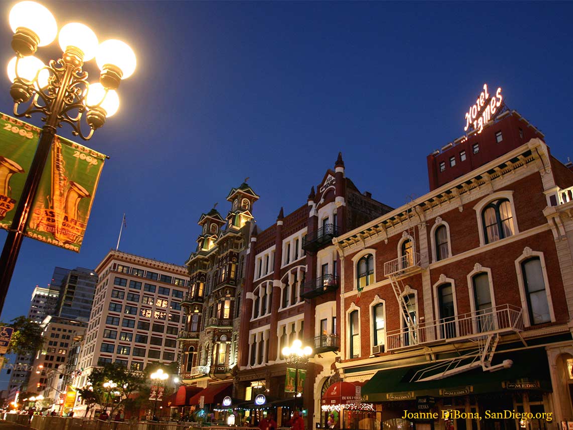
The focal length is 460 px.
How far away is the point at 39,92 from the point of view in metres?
8.83

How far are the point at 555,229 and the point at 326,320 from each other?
56.7 ft

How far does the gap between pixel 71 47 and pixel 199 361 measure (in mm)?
45463

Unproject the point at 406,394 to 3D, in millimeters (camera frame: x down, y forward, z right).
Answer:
(8337, 21236, 5588)

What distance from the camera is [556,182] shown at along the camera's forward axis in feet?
68.0

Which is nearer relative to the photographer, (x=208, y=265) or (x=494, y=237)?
(x=494, y=237)

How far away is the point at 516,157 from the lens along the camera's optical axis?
21.7m

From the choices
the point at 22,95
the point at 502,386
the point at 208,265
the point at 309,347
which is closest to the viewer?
the point at 22,95

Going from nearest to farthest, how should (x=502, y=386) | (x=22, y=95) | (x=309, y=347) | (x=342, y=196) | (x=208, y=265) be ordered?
(x=22, y=95) < (x=502, y=386) < (x=309, y=347) < (x=342, y=196) < (x=208, y=265)

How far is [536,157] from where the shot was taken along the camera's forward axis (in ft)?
69.0

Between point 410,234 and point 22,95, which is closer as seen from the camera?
point 22,95

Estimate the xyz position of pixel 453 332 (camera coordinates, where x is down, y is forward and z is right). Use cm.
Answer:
(584, 2282, 831)

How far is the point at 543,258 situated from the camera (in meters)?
19.7

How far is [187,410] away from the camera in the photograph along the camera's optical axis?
47711 millimetres

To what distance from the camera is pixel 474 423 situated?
20.4 m

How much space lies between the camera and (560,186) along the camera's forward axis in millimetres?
21022

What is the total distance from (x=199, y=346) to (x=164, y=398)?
721 centimetres

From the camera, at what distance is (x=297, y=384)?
1053 inches

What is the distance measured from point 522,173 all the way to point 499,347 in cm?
819

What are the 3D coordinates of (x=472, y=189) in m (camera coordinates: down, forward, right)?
(-1.37, 24.19, 9.85)

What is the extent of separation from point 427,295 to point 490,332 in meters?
5.83

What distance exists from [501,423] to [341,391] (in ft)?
27.7

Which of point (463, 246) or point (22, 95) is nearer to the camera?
point (22, 95)
